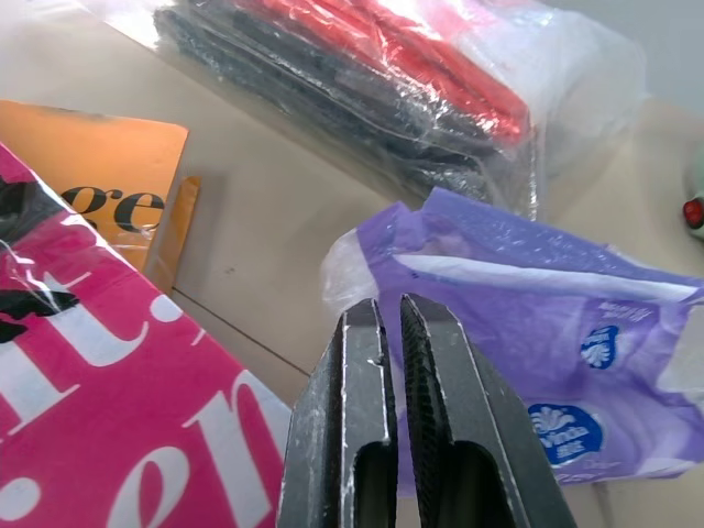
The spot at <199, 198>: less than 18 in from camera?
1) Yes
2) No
1) Yes
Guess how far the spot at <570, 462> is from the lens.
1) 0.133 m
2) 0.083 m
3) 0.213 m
1) 0.133 m
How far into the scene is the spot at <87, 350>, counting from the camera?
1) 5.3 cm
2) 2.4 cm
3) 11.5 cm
3) 11.5 cm
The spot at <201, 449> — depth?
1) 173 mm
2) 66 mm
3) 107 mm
3) 107 mm
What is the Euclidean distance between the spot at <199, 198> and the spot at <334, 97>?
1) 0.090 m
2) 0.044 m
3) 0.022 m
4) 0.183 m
1) 0.090 m
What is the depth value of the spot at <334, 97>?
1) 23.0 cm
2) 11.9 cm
1) 23.0 cm
